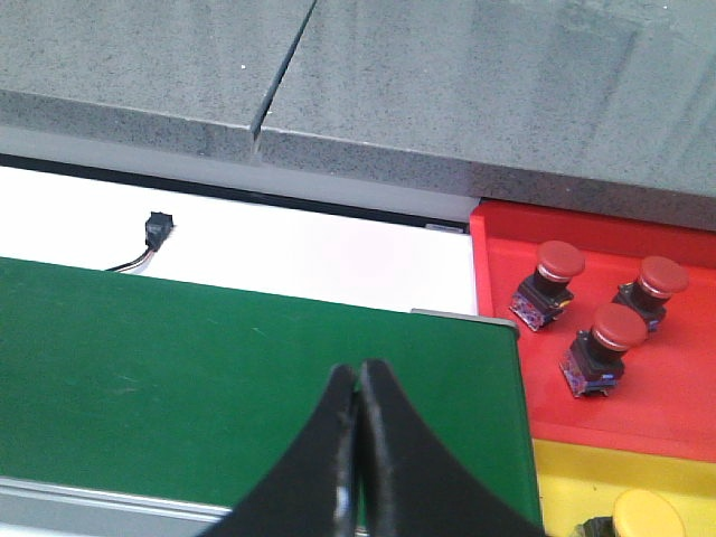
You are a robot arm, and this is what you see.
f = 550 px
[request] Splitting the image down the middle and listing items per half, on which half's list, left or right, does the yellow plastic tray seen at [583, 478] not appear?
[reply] left
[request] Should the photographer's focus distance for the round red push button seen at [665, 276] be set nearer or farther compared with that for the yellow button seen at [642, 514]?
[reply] farther
